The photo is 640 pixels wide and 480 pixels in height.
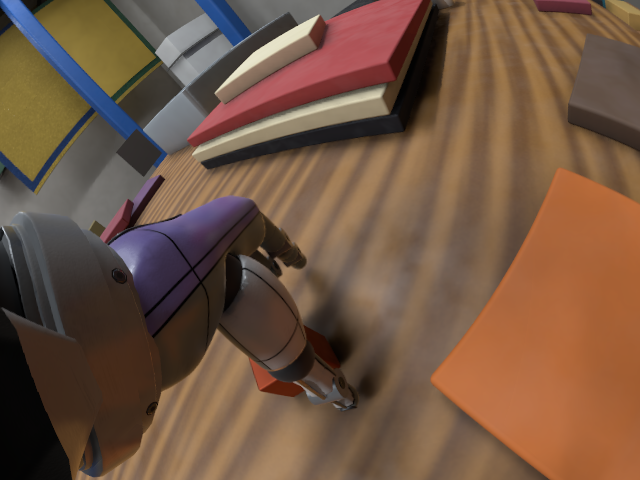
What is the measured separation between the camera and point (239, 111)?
37.1cm

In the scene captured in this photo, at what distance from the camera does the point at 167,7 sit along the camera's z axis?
2289 mm

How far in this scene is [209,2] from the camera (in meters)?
1.709

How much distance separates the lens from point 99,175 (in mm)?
2957

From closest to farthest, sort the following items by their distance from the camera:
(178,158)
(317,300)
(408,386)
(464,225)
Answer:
1. (408,386)
2. (464,225)
3. (317,300)
4. (178,158)

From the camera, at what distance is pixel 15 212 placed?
6.398 feet

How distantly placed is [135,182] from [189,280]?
4.464 meters

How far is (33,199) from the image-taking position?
7.111 ft

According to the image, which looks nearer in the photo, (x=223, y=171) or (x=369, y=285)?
(x=369, y=285)

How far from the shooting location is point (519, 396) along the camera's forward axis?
83mm

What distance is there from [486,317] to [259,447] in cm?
17.8

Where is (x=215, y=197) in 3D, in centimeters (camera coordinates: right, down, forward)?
(-17.3, -7.0, 42.4)

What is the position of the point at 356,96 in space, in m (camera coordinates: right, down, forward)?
(0.039, -0.153, 0.260)

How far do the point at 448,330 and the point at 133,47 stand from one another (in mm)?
4415

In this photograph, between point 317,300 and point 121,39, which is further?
point 121,39

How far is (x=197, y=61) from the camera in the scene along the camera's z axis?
2201mm

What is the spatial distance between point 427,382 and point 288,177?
27.6 centimetres

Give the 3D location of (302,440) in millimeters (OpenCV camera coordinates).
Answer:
(-12, 135, 148)

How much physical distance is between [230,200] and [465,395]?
0.141m

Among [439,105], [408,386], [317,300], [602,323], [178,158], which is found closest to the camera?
[602,323]

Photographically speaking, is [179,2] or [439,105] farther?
[179,2]

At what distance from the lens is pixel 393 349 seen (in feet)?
0.518

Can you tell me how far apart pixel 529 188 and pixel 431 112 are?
152mm
